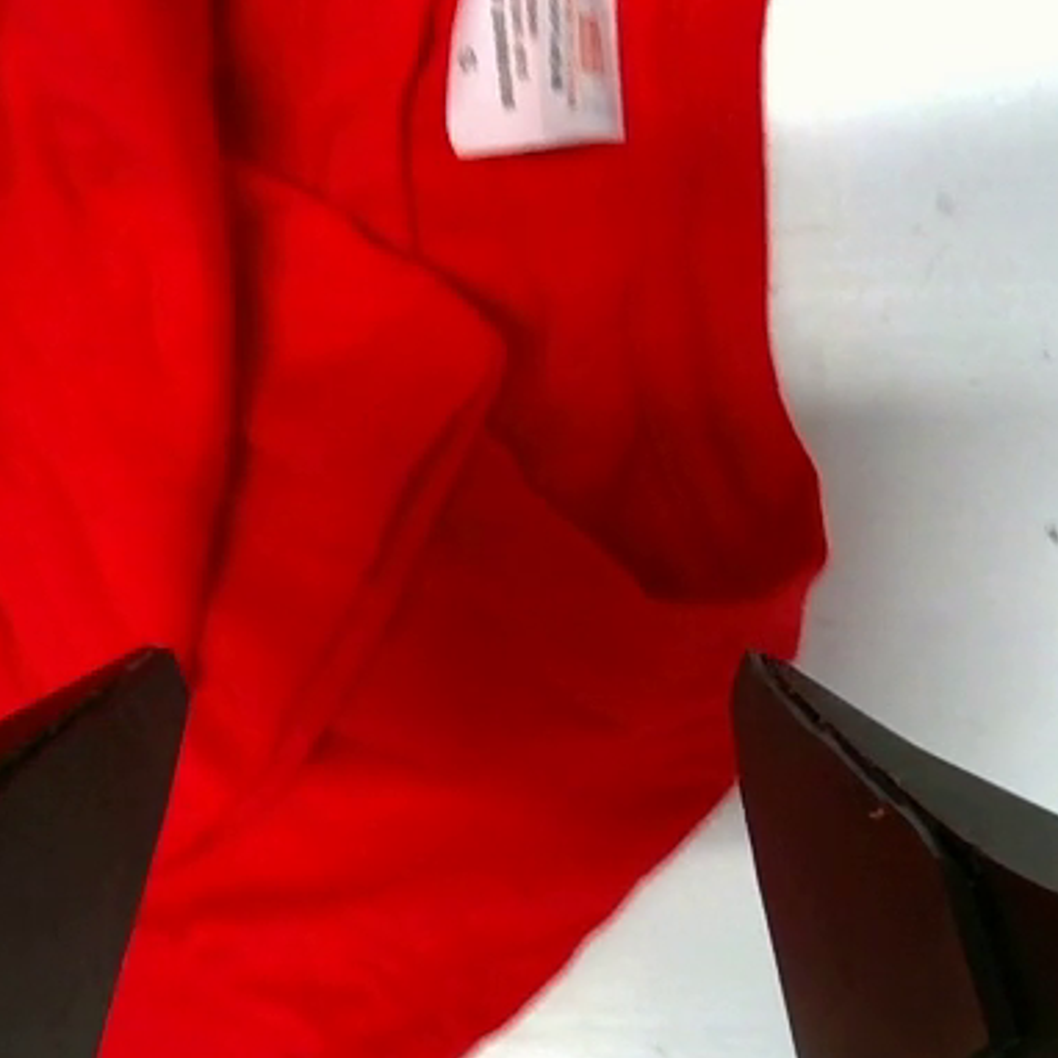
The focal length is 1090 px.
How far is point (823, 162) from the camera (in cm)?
17.6
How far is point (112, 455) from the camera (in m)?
0.215
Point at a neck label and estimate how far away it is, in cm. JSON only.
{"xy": [535, 45], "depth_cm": 17.1}
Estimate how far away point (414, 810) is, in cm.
23.6
